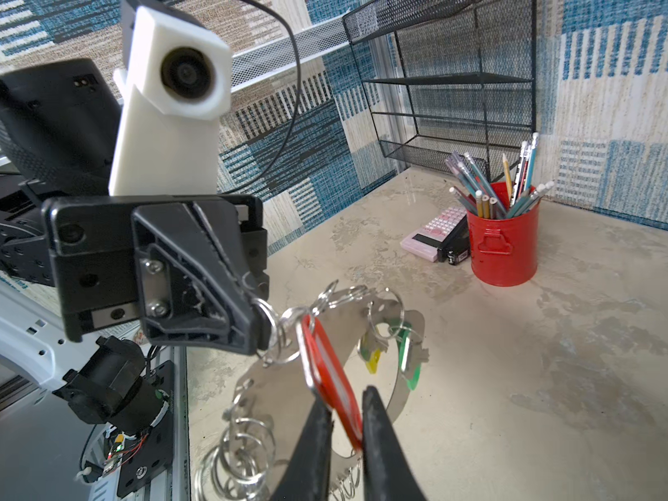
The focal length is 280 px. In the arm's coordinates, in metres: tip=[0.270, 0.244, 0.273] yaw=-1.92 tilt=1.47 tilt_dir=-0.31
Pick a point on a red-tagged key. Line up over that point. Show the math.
Red-tagged key: at (334, 388)
Where the gripper would land: (345, 408)
Gap right in the picture ~ 0.001 m
Gap up in the picture ~ 0.000 m
Picture right, in the arm's axes = (cos(yaw), sin(yaw)) = (cos(-1.92), sin(-1.92)) = (-0.342, -0.940)
Picture up, in the arm's axes = (-sin(yaw), cos(yaw)) = (0.940, -0.342)
Move = gap right * picture right + gap up * picture up = 0.001 * (-0.342, -0.940) + 0.000 * (0.940, -0.342) = (0.000, -0.001) m
New position = tip + move = (0.270, 0.244) + (0.000, -0.001) = (0.270, 0.243) m
Distance to move = sqrt(0.000**2 + (-0.001)**2) = 0.001 m
Lined up before the move (within 0.02 m)? 0.001 < 0.02, so yes
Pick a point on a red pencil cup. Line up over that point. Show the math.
Red pencil cup: at (501, 239)
Where the gripper would land: (345, 408)
Gap right in the picture ~ 0.164 m
Gap up in the picture ~ 0.264 m
Picture right, in the arm's axes = (cos(yaw), sin(yaw)) = (cos(-1.92), sin(-1.92)) = (-0.342, -0.940)
Picture up, in the arm's axes = (-sin(yaw), cos(yaw)) = (0.940, -0.342)
Move = gap right * picture right + gap up * picture up = 0.164 * (-0.342, -0.940) + 0.264 * (0.940, -0.342) = (0.192, -0.244) m
New position = tip + move = (0.270, 0.244) + (0.192, -0.244) = (0.462, 0.000) m
Distance to move = sqrt(0.192**2 + (-0.244)**2) = 0.310 m
Lined up before the move (within 0.02 m)? 0.310 >= 0.02, so no
